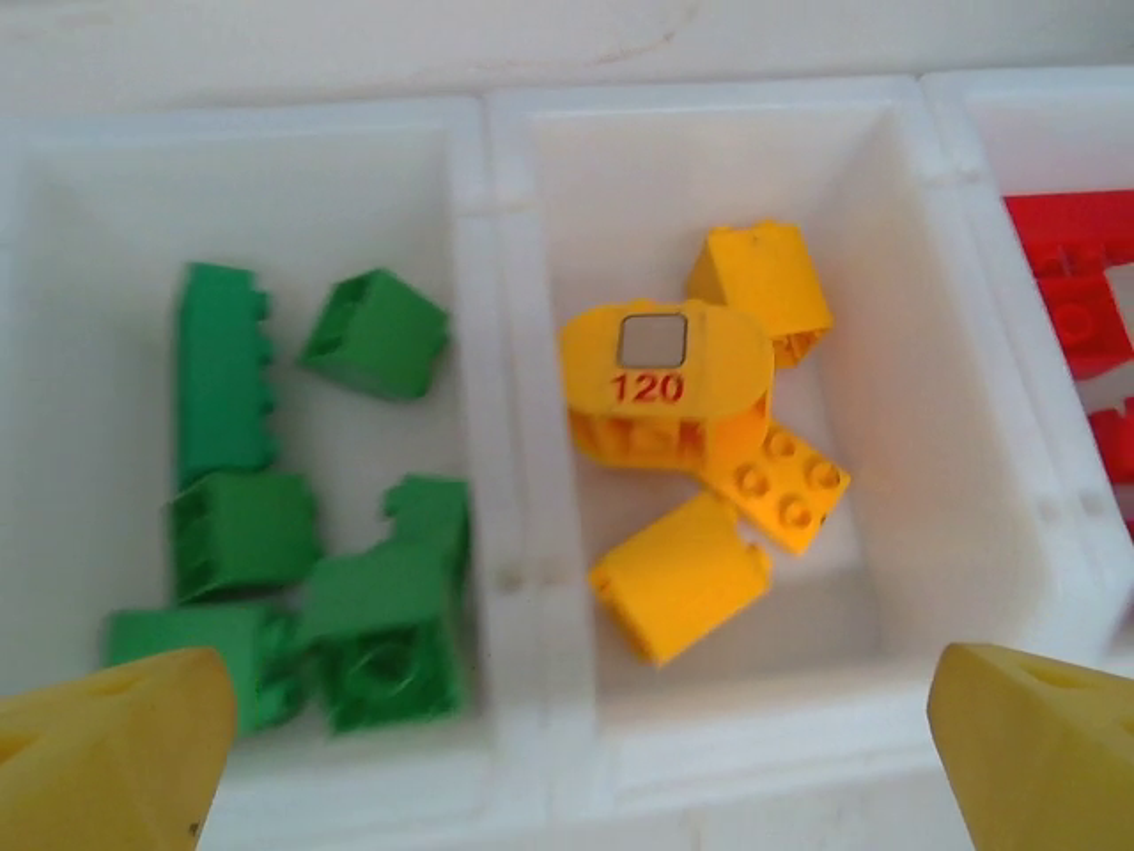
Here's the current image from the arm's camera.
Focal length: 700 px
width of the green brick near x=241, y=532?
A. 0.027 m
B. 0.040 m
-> B
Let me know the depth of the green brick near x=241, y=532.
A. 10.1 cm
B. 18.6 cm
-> B
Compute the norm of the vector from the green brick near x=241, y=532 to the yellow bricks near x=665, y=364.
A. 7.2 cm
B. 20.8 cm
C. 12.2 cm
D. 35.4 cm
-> C
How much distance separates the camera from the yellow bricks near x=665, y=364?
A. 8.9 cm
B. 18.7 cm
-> B
